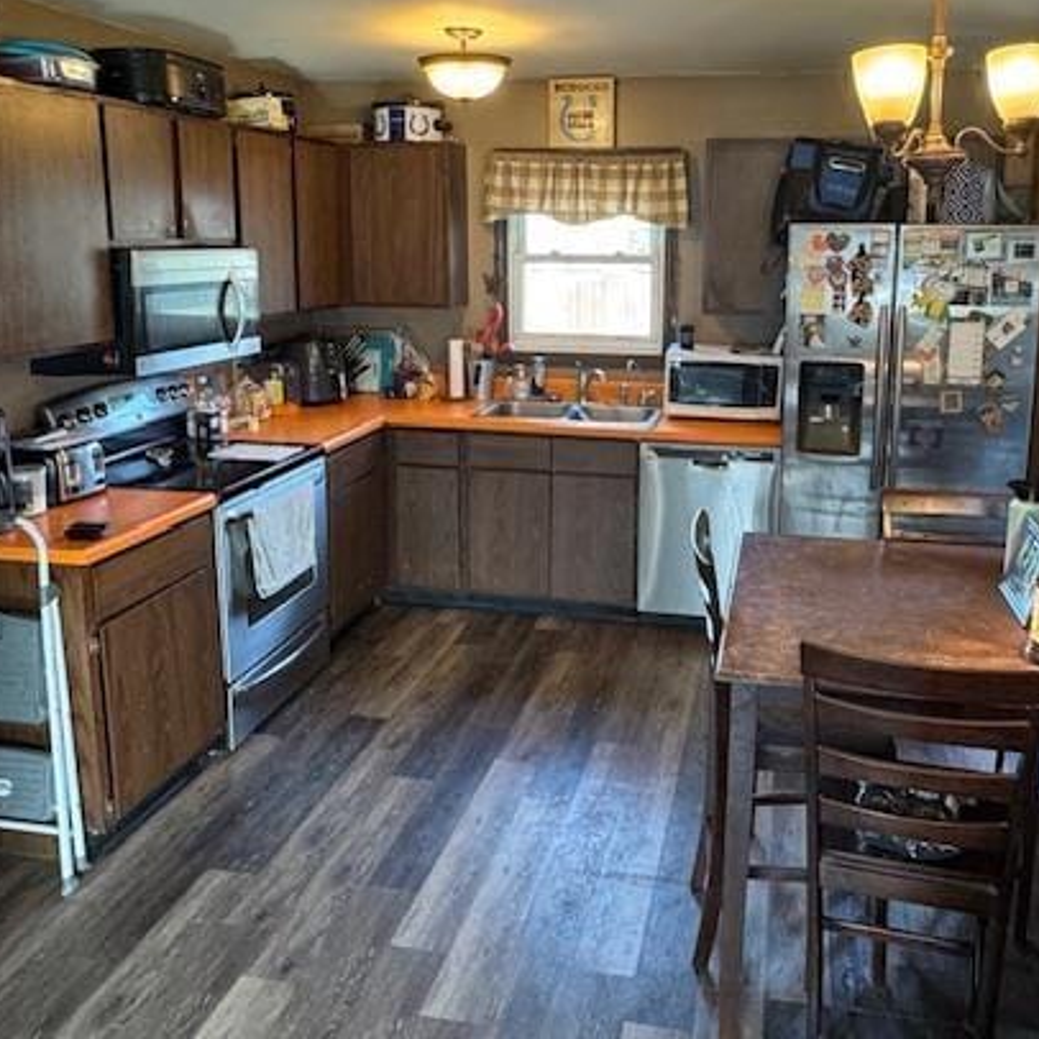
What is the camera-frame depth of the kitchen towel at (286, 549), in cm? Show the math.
Edges: (275, 495), (286, 587)
Actual size across the view ≈ 32.0 cm
Size in pixels = √((286 - 275)² + (587 - 495)²) = 93 px
Focal length ≈ 1020 px
Depth = focal length × actual size / size in pixels = 1020 × 32.0 / 93 = 351.0 cm
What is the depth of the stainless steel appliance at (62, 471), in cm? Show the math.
Edges: (13, 464), (106, 464)
Actual size across the view ≈ 28.2 cm
Size in pixels = 106 - 13 = 93 px
Depth = focal length × actual size / size in pixels = 1020 × 28.2 / 93 = 309.3 cm
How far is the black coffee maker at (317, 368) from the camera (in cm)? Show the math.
Edges: (317, 338), (317, 405)
Actual size across the view ≈ 31.1 cm
Size in pixels = 405 - 338 = 67 px
Depth = focal length × actual size / size in pixels = 1020 × 31.1 / 67 = 473.5 cm
